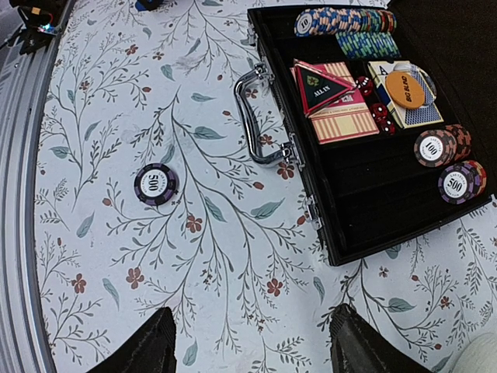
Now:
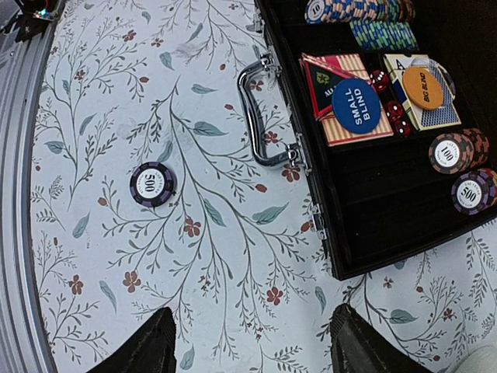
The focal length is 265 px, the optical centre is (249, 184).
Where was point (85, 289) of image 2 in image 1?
[87, 287]
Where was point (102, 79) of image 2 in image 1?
[106, 89]
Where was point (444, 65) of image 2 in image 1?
[425, 69]
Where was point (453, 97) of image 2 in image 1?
[434, 97]
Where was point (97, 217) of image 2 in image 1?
[101, 217]
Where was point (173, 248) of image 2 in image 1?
[176, 244]
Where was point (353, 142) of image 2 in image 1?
[342, 140]
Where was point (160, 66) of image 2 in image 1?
[161, 77]
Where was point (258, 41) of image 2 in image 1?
[252, 54]
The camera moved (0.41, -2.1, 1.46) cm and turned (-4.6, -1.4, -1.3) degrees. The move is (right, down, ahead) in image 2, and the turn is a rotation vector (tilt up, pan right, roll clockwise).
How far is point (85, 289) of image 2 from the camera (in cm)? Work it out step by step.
Match in image 1: (87, 287)
Lens distortion: too large to triangulate
Depth ≈ 20.1 cm
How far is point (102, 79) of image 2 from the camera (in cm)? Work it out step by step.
Match in image 1: (106, 89)
Lens distortion: too large to triangulate
Depth ≈ 25.3 cm
